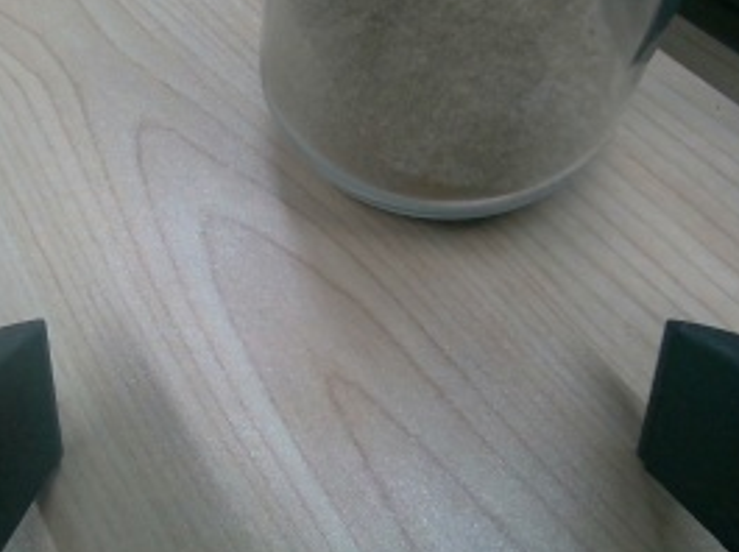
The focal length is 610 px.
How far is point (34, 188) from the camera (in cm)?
12.8
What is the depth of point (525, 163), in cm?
10.6
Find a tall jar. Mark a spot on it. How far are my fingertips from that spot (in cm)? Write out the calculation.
Where the fingertips would meet: pixel (342, 336), depth: about 11.2 cm
Tall jar: pixel (458, 93), depth: about 9.4 cm
Forward = object depth - fingertip depth = 9.4 - 11.2 = -1.8 cm
Right of the fingertips: about 1.7 cm
Down from the fingertips: about -3.9 cm
Distance = sqrt(forward^2 + right^2 + down^2) = sqrt((-1.8)^2 + 1.7^2 + (-3.9)^2) = 4.6 cm
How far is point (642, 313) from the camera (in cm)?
11.3
